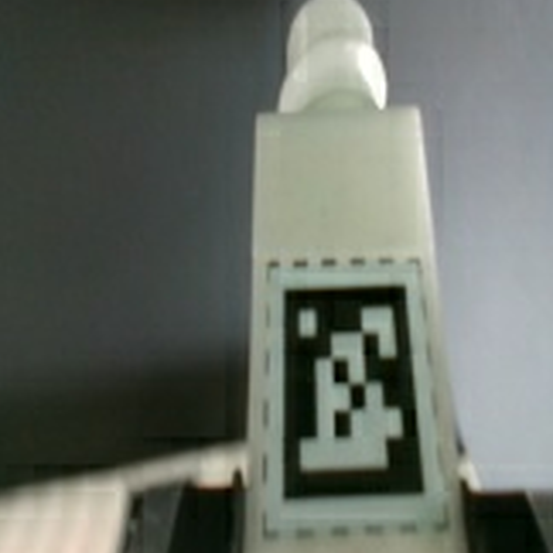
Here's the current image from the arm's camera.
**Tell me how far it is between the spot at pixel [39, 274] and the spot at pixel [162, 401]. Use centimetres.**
I get 4.2 cm.

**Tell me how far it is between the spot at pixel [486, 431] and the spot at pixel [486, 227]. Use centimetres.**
I get 4.5 cm.

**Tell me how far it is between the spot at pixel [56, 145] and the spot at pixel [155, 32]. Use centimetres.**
I get 3.3 cm.

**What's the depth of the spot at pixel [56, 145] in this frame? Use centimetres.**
Somewhere near 15.3 cm.

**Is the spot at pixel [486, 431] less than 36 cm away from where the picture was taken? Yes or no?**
Yes.

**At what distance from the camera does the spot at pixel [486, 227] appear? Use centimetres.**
About 16.7 cm from the camera.

